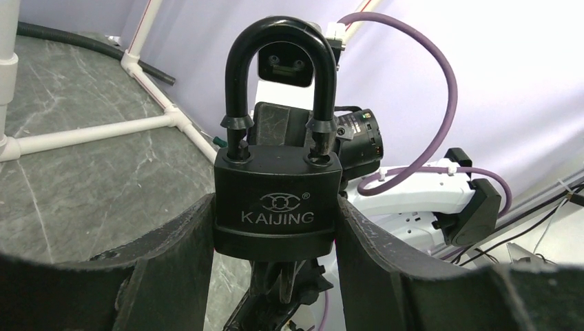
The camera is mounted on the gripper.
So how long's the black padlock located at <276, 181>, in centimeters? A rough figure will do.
It comes to about 10cm.
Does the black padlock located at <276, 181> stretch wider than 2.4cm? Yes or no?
yes
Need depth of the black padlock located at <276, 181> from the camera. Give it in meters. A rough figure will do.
The black padlock located at <276, 181> sits about 0.12m away.
